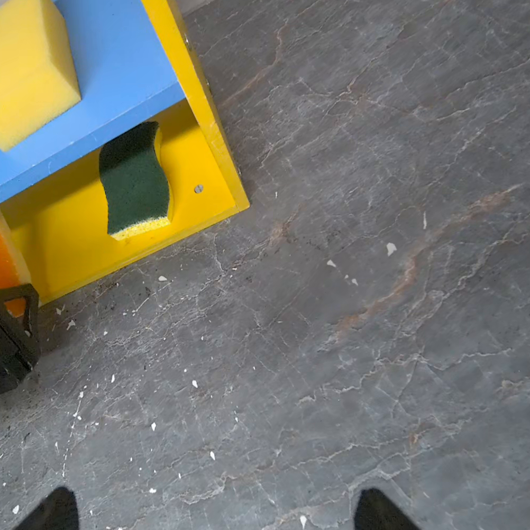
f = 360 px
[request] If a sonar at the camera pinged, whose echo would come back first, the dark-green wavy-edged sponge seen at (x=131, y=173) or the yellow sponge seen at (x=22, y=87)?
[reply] The yellow sponge.
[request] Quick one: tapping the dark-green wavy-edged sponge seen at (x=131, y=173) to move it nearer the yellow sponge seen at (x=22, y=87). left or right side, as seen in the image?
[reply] Right.
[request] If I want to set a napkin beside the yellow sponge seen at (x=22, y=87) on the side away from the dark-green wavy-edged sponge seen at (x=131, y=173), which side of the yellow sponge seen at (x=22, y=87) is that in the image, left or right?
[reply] Left.
